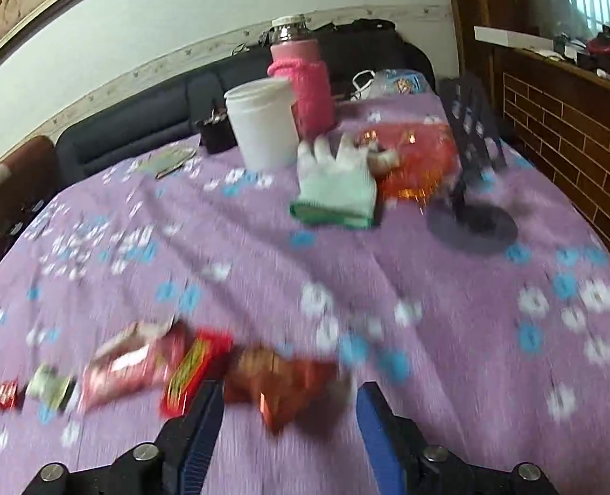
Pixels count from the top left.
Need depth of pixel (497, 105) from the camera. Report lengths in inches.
41.9
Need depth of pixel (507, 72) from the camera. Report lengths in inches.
35.8
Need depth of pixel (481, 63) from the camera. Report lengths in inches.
42.8
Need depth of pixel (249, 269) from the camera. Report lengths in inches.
10.2
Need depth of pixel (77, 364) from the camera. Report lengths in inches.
8.7
